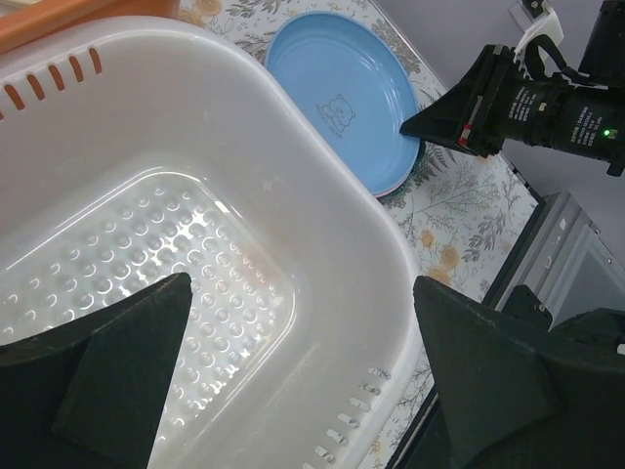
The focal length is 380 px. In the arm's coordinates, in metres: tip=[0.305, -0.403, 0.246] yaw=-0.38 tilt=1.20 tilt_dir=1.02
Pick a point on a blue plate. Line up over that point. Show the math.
Blue plate: pixel (342, 75)
Spot straight below the gripper: (204, 321)
Gap right in the image ≈ 0.123 m
Gap up in the image ≈ 0.270 m
Image right, in the arm's axes = (cos(yaw), sin(yaw)) = (cos(-0.38), sin(-0.38)) = (0.929, -0.371)
Image up, in the arm's axes = (-sin(yaw), cos(yaw)) = (0.371, 0.929)
Move = gap right * image right + gap up * image up = 0.123 * (0.929, -0.371) + 0.270 * (0.371, 0.929) = (0.214, 0.205) m
Goal = tip + move = (0.305, -0.403) + (0.214, 0.205) = (0.519, -0.198) m
Length of the move = sqrt(0.214^2 + 0.205^2) = 0.296 m
Lined up before the move (within 0.02 m)? 0.296 >= 0.02, so no
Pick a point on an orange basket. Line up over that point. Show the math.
Orange basket: pixel (40, 20)
Spot straight below the gripper: (204, 321)
Gap right in the image ≈ -0.118 m
Gap up in the image ≈ 0.129 m
Image right, in the arm's axes = (cos(yaw), sin(yaw)) = (cos(-0.38), sin(-0.38)) = (0.929, -0.371)
Image up, in the arm's axes = (-sin(yaw), cos(yaw)) = (0.371, 0.929)
Move = gap right * image right + gap up * image up = -0.118 * (0.929, -0.371) + 0.129 * (0.371, 0.929) = (-0.062, 0.164) m
Goal = tip + move = (0.305, -0.403) + (-0.062, 0.164) = (0.243, -0.239) m
Length of the move = sqrt((-0.062)^2 + 0.164^2) = 0.175 m
Lined up before the move (within 0.02 m)? 0.175 >= 0.02, so no
